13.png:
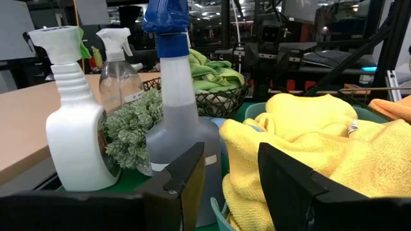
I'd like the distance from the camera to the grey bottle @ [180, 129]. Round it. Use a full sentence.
The camera sees the grey bottle @ [180, 129] at a depth of 0.23 m.
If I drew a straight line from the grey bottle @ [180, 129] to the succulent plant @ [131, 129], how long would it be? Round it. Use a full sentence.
From the grey bottle @ [180, 129] to the succulent plant @ [131, 129] it is 0.13 m.
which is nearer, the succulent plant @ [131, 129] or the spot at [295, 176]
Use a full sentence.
Weighing the succulent plant @ [131, 129] against the spot at [295, 176] for camera distance, the nearer is the spot at [295, 176].
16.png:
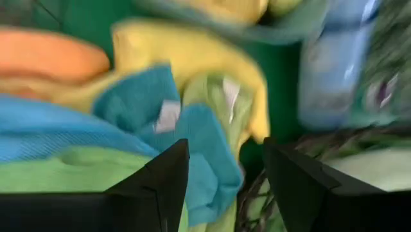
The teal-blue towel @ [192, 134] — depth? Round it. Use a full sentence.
The distance between the lens and the teal-blue towel @ [192, 134] is 0.23 m.
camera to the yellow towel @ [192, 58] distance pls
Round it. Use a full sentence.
From the lens, the yellow towel @ [192, 58] is about 0.21 m away.
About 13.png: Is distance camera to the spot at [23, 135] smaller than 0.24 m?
nope
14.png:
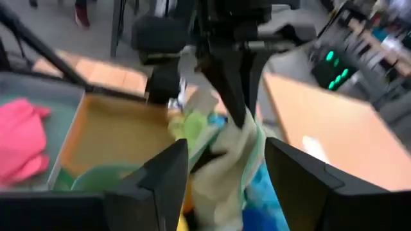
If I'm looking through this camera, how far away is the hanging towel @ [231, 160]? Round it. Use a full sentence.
Along the camera's viewing axis, the hanging towel @ [231, 160] is 0.21 m out.
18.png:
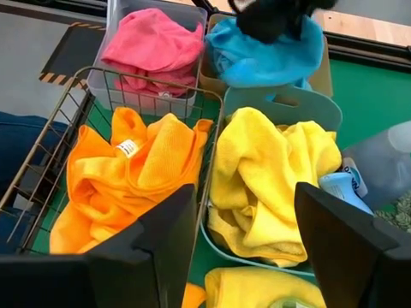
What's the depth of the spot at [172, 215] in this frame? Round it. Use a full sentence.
Looking through the camera, the spot at [172, 215] is about 0.08 m away.
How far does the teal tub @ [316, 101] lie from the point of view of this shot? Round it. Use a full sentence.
The distance from the camera to the teal tub @ [316, 101] is 0.44 m.
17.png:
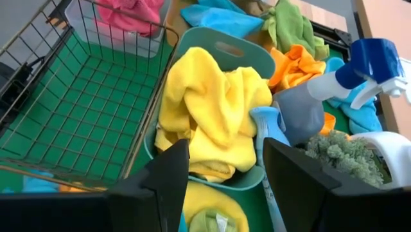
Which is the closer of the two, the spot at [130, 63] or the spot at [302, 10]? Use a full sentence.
Out of the spot at [130, 63] and the spot at [302, 10], closest to the camera is the spot at [130, 63].
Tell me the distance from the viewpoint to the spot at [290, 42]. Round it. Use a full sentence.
From the lens, the spot at [290, 42] is about 0.50 m away.
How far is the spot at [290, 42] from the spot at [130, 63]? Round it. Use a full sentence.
The Euclidean distance from the spot at [290, 42] to the spot at [130, 63] measures 0.38 m.
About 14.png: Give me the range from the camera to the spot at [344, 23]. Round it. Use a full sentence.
The image puts the spot at [344, 23] at a depth of 3.29 m.
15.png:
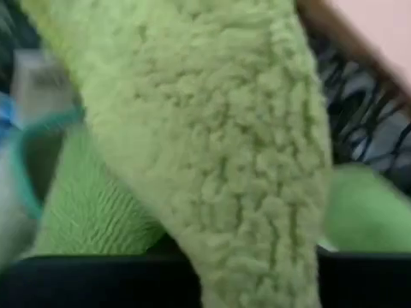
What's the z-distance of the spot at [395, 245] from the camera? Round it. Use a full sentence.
The spot at [395, 245] has a depth from the camera of 0.16 m.
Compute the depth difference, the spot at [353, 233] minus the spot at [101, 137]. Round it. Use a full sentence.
The spot at [353, 233] is more remote from the camera than the spot at [101, 137] by 0.11 m.
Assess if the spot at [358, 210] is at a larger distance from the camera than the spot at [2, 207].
yep
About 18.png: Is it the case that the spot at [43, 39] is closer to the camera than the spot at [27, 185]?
nope
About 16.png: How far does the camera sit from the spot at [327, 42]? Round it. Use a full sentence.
The spot at [327, 42] has a depth from the camera of 0.20 m.
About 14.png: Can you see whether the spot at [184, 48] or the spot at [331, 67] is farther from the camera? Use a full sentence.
Out of the spot at [184, 48] and the spot at [331, 67], the one further from the camera is the spot at [331, 67].
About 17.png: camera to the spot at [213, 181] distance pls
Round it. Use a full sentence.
Relative to the camera, the spot at [213, 181] sits at a depth of 0.32 m.
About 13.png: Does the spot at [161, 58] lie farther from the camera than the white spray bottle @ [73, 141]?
nope
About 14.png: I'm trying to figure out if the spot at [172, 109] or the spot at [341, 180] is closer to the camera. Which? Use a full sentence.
Of the two, the spot at [172, 109] and the spot at [341, 180], the one nearest the camera is the spot at [341, 180].
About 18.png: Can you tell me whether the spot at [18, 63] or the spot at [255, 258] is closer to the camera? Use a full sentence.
Weighing the spot at [18, 63] against the spot at [255, 258] for camera distance, the nearer is the spot at [255, 258].
